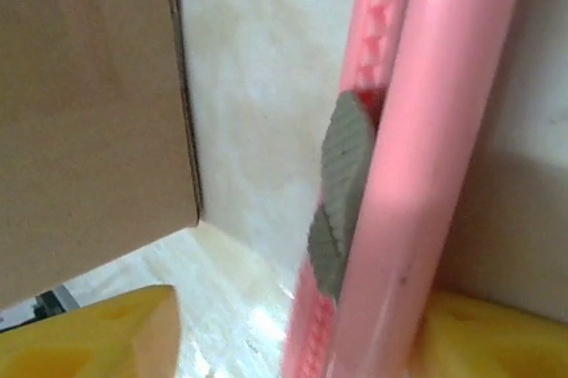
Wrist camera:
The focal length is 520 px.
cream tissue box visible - No
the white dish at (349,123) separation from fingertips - No white dish in this image
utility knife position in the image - (427,96)
